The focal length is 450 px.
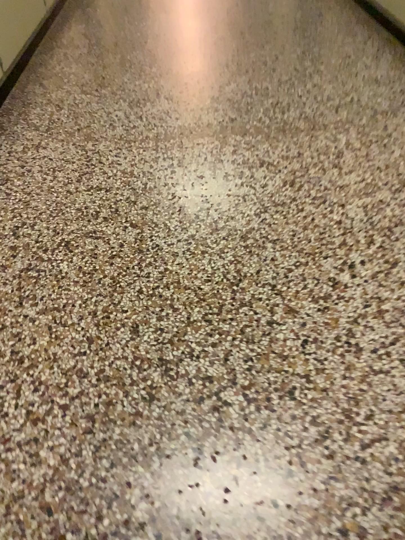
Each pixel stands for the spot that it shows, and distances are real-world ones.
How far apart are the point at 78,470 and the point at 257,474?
1.49ft

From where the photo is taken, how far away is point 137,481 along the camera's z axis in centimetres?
112

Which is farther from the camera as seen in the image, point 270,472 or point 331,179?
point 331,179

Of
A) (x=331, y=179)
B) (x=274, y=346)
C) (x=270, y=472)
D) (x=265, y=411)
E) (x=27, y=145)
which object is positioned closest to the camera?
(x=270, y=472)

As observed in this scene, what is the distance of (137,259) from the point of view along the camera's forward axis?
170cm

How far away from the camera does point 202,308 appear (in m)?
1.52

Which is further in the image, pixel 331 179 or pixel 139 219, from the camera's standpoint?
pixel 331 179

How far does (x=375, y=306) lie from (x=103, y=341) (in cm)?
90

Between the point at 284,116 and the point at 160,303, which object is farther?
the point at 284,116

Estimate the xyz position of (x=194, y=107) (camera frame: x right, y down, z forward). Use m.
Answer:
(-0.04, -0.94, 2.67)

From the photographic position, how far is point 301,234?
1774 millimetres

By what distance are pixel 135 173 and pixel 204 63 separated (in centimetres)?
149

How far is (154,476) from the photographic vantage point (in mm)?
1122

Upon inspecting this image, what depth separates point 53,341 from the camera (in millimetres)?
1435

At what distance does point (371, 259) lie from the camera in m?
1.65

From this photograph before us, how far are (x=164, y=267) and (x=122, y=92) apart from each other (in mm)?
1671

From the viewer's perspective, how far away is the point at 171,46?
137 inches

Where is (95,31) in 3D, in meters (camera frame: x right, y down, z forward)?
(-0.90, -1.97, 3.78)

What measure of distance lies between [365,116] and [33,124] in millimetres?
1876

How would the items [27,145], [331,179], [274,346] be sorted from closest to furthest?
[274,346] → [331,179] → [27,145]

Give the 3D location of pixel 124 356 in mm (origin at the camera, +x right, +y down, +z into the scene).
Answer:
(-239, 286, 1386)

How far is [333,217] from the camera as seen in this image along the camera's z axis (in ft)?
6.05

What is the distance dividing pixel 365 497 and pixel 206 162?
159cm
